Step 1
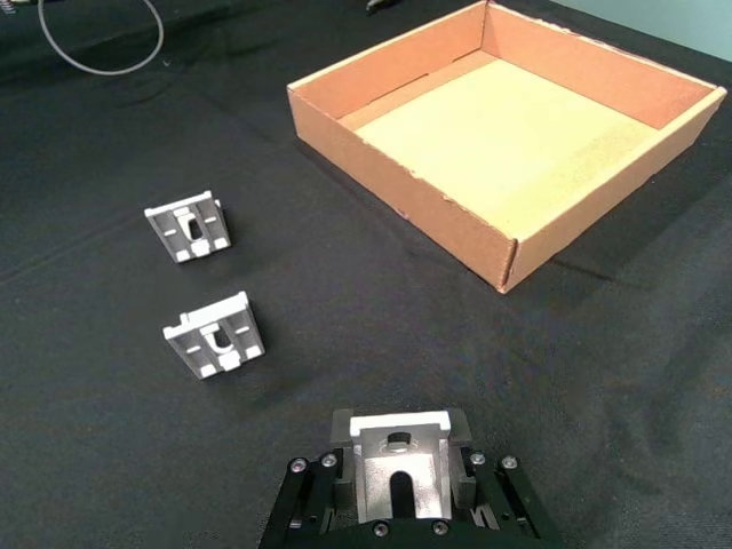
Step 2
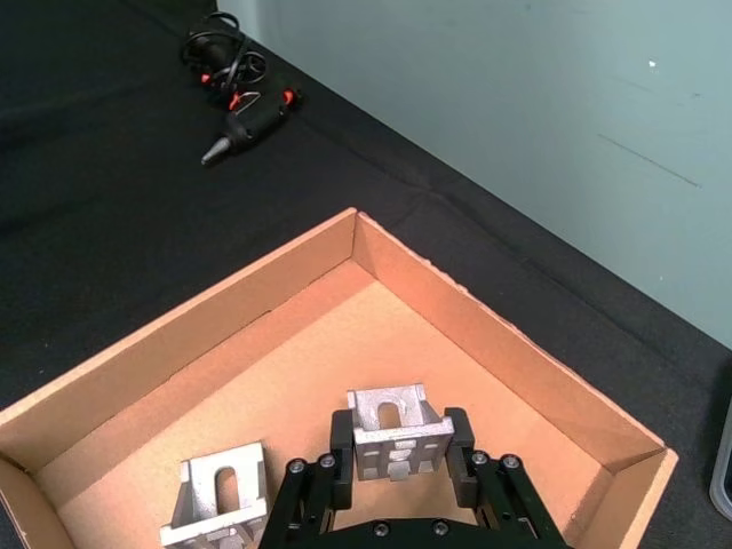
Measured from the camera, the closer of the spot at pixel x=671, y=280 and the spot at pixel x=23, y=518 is the spot at pixel x=23, y=518.
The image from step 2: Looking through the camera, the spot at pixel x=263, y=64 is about 36 cm away.
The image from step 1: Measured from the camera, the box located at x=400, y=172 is 25 cm away.
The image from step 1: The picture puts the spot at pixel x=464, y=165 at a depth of 31 cm.
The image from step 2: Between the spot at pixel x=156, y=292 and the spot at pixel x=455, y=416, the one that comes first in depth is the spot at pixel x=455, y=416.
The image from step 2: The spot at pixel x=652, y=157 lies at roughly 50 cm from the camera.
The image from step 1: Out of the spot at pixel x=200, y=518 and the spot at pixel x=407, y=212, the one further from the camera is the spot at pixel x=407, y=212.
